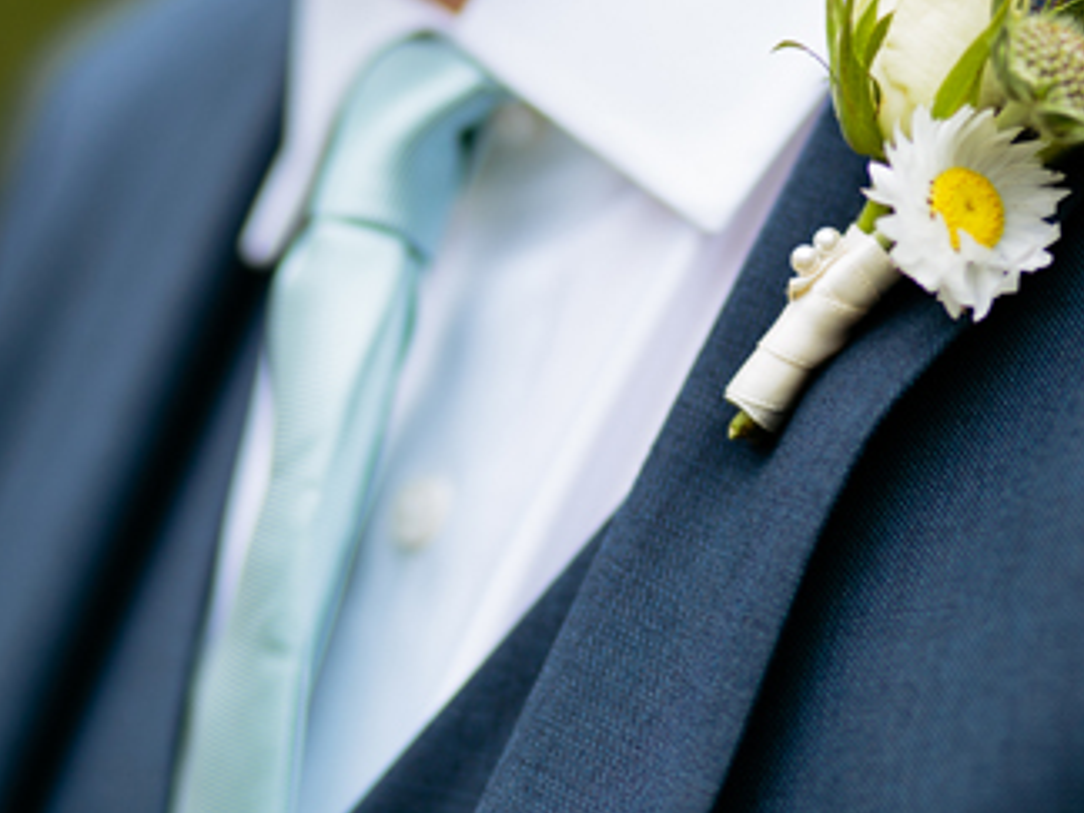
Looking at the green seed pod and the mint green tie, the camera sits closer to the green seed pod.
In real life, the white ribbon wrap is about 36 mm long.
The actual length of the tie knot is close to 43 mm.
